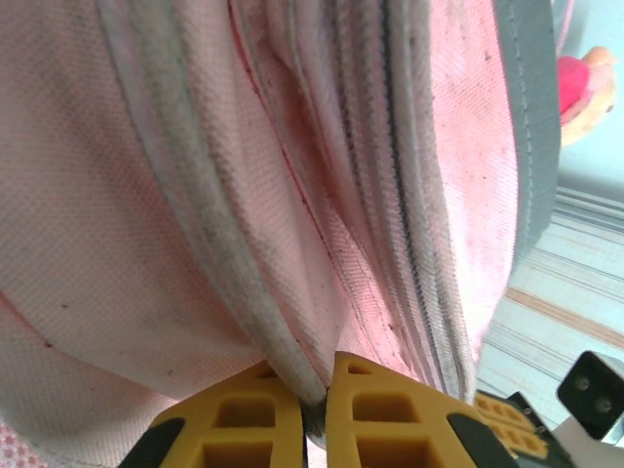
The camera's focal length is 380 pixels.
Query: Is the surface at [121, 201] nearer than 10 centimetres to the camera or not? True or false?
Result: true
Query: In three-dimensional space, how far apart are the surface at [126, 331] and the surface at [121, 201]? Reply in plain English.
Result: Going straight from the surface at [126, 331] to the surface at [121, 201] covers 2.8 centimetres.
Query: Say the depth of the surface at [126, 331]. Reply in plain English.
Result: The range from the camera to the surface at [126, 331] is 8.0 centimetres.
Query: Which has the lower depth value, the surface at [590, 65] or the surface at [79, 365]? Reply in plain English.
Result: Depth-wise, of the surface at [590, 65] and the surface at [79, 365], the nearer is the surface at [79, 365].
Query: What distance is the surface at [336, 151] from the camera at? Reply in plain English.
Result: The surface at [336, 151] has a depth from the camera of 8.3 centimetres.
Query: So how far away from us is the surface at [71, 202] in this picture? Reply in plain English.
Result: Seen from the camera, the surface at [71, 202] lies at a depth of 6.8 centimetres.
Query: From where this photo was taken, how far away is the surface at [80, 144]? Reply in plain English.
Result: The z-distance from the camera to the surface at [80, 144] is 6.6 centimetres.
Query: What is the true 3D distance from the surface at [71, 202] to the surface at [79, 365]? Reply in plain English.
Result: Taking depth into account, the surface at [71, 202] and the surface at [79, 365] are 3.5 centimetres apart.
